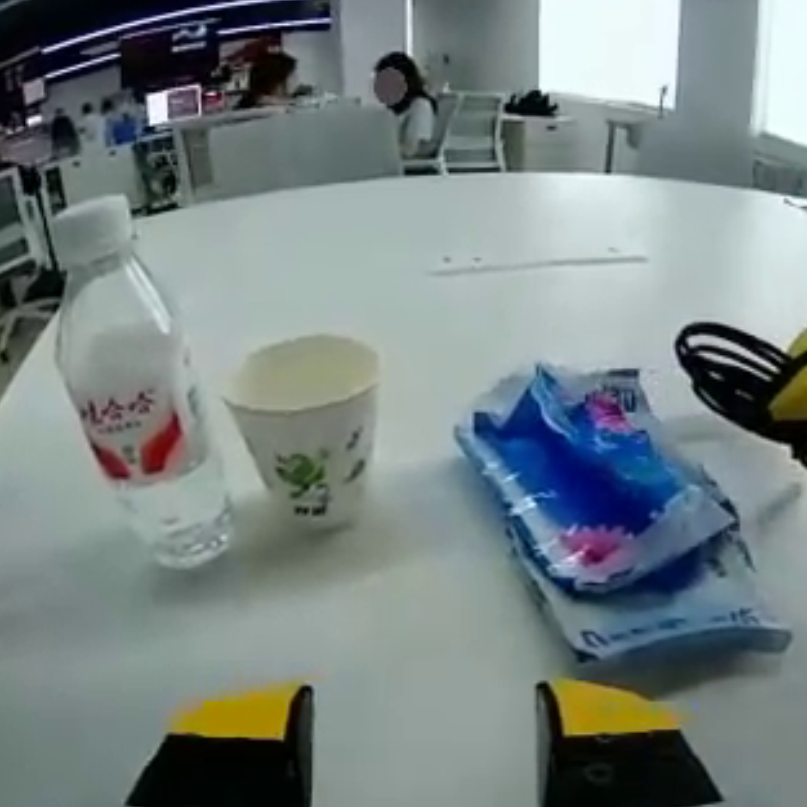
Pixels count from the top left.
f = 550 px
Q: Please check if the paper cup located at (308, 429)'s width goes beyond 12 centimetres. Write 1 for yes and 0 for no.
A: 0
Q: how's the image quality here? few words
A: Soft and slightly blurry, bright windows overexposed
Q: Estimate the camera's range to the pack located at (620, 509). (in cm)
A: 24.4 centimetres
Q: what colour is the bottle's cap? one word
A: White
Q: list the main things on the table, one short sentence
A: There's a clear plastic bottle, a paper cup, crumpled blue and white plastic packaging, and a coiled black cable by a yellow object.
